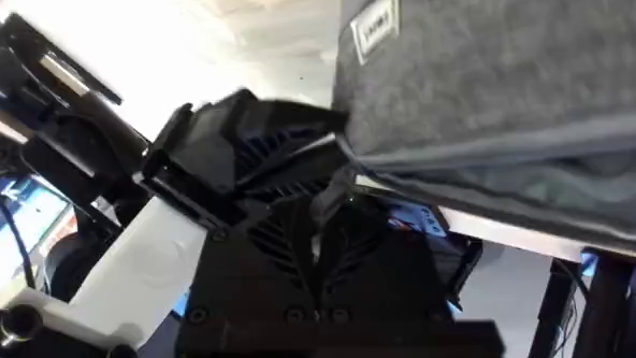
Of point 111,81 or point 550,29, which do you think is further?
point 111,81

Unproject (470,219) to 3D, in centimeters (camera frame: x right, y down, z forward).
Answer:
(15.4, 4.2, 40.1)

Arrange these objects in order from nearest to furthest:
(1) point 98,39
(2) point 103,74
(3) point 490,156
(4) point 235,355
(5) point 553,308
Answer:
(4) point 235,355 < (3) point 490,156 < (1) point 98,39 < (2) point 103,74 < (5) point 553,308

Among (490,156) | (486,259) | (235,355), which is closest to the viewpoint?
(235,355)

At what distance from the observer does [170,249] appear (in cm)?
26.9

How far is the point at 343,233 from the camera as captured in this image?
14.6 cm

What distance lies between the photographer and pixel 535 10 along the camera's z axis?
10.3 centimetres

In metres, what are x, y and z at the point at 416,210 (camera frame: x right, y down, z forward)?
(0.105, 0.033, 0.421)

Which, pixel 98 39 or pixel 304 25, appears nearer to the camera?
pixel 304 25

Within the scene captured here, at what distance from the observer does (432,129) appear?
0.14 m

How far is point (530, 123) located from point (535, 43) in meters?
0.02

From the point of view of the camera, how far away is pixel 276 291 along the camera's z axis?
0.12 metres

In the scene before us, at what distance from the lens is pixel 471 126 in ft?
0.42

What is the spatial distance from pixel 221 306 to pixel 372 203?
0.35 metres

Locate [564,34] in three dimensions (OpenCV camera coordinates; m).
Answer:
(0.060, -0.035, 0.097)

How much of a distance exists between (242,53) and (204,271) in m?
0.25

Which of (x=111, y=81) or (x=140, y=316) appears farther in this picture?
(x=111, y=81)

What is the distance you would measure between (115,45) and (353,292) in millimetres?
458

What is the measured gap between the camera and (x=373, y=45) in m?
0.19

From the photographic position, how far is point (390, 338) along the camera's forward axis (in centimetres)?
10.0

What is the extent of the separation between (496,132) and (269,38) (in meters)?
0.22

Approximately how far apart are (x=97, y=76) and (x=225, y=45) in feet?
1.19

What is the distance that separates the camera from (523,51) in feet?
0.34
